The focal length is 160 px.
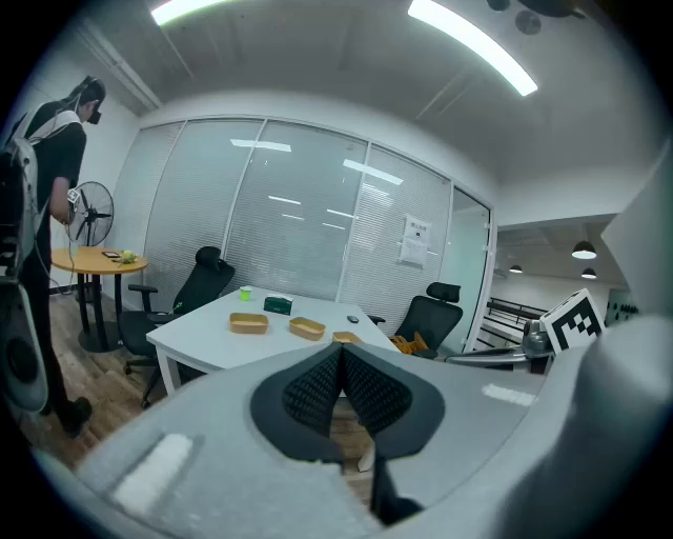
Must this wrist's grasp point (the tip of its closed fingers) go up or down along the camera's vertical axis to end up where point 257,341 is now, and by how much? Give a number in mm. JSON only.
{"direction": "down", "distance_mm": 233}

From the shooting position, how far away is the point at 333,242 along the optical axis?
1382 mm

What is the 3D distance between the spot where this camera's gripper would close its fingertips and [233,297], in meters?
1.050

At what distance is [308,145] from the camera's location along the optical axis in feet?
4.243

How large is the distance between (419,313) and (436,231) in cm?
90.6

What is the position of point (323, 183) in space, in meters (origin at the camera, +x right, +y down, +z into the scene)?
(-0.132, -0.748, 1.337)

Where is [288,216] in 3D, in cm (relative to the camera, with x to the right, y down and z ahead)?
(-42.6, -43.6, 131.0)

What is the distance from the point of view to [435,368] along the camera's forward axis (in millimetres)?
60

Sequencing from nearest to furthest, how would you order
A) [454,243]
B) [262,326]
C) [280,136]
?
1. [262,326]
2. [280,136]
3. [454,243]

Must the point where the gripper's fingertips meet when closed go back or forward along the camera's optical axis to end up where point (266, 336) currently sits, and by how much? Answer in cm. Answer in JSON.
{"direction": "forward", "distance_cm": 48.5}

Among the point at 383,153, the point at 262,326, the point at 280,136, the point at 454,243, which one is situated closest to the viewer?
the point at 262,326

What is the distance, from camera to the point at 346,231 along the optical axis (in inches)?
54.85

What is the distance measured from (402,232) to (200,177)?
81.58 inches

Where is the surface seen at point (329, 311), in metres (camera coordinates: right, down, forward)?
(-0.059, 0.315, 1.102)

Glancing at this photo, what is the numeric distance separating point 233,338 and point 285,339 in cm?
20.4

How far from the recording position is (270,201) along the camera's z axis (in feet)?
4.192

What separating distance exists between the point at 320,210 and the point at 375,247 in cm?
61.0

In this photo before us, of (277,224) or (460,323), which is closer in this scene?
(277,224)

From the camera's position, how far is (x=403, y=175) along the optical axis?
4.780 feet

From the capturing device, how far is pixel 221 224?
1.217 metres

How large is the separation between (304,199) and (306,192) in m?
0.072

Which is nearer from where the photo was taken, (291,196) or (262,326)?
(262,326)

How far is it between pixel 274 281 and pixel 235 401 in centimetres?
138.6

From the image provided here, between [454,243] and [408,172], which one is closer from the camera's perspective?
[408,172]

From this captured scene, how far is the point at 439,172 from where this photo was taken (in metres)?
1.493

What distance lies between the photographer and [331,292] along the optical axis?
1.406 m

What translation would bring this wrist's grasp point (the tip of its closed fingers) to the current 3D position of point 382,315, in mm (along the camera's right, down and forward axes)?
(426, 425, 1386)
